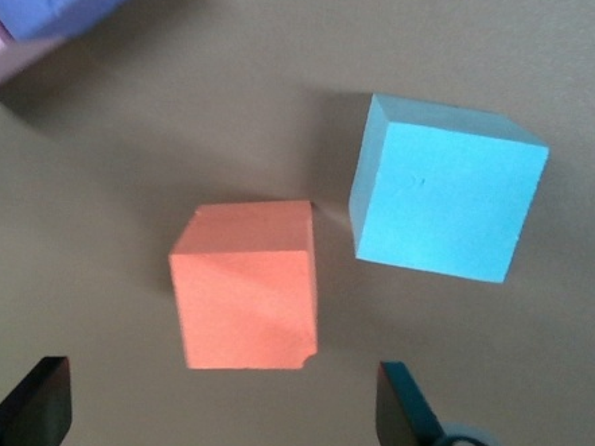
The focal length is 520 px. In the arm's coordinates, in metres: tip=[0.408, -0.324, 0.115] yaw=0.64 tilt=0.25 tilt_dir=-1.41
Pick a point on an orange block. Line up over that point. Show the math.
Orange block: at (244, 286)
Where the gripper would land: (250, 291)
Offset right in the picture ≈ -0.002 m
Offset up in the picture ≈ 0.002 m
Picture right, in the arm's axes = (cos(yaw), sin(yaw)) = (cos(0.64), sin(0.64)) = (0.802, 0.597)
Picture up, in the arm's axes = (-sin(yaw), cos(yaw)) = (-0.597, 0.802)
Move = offset right × picture right + offset up × picture up = -0.002 × (0.802, 0.597) + 0.002 × (-0.597, 0.802) = (-0.003, 0.000) m
Target = tip + move = (0.408, -0.324) + (-0.003, 0.000) = (0.405, -0.324) m
Length of the move = √((-0.003)² + 0.000²) = 0.003 m
Lined up before the move (within 0.02 m)? 0.003 < 0.02, so yes
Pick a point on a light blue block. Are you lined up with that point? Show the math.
Light blue block: at (446, 190)
Where the gripper would land: (250, 291)
Offset right in the picture ≈ 0.077 m
Offset up in the picture ≈ 0.046 m
Picture right, in the arm's axes = (cos(yaw), sin(yaw)) = (cos(0.64), sin(0.64)) = (0.802, 0.597)
Picture up, in the arm's axes = (-sin(yaw), cos(yaw)) = (-0.597, 0.802)
Move = offset right × picture right + offset up × picture up = 0.077 × (0.802, 0.597) + 0.046 × (-0.597, 0.802) = (0.034, 0.083) m
Target = tip + move = (0.408, -0.324) + (0.034, 0.083) = (0.442, -0.241) m
Length of the move = √(0.034² + 0.083²) = 0.090 m
Lined up (within 0.02 m)? 0.090 ≥ 0.02, so no
